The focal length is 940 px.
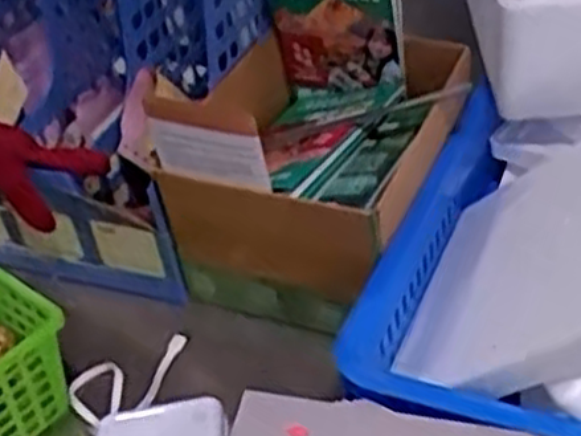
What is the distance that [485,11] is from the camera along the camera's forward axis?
77.8 cm

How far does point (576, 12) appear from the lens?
0.73 meters

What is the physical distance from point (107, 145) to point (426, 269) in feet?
0.93

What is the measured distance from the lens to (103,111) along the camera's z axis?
0.83 meters

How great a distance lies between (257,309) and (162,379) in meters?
0.09

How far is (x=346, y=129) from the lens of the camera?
0.75 meters

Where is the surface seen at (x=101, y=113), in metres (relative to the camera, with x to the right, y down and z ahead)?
(-0.160, -0.090, 0.830)

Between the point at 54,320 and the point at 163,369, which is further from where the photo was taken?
the point at 163,369

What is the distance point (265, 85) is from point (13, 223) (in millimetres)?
247

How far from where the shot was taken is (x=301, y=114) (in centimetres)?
88.1

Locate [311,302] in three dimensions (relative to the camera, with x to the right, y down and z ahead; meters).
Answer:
(0.017, 0.066, 0.742)

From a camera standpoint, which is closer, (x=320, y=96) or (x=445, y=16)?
(x=320, y=96)

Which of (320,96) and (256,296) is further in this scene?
(320,96)

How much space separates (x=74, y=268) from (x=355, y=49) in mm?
305

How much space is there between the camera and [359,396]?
0.60 m

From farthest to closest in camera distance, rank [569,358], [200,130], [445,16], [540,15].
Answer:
[445,16] → [540,15] → [200,130] → [569,358]

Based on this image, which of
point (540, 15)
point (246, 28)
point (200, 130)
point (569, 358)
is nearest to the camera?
point (569, 358)

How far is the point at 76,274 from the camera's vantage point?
2.732 feet

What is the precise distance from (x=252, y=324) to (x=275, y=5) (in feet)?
0.89

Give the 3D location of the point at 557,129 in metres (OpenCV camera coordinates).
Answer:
(0.236, -0.078, 0.811)

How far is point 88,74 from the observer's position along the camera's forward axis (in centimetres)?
90.1

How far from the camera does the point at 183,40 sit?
863mm

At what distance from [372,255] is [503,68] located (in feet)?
0.76
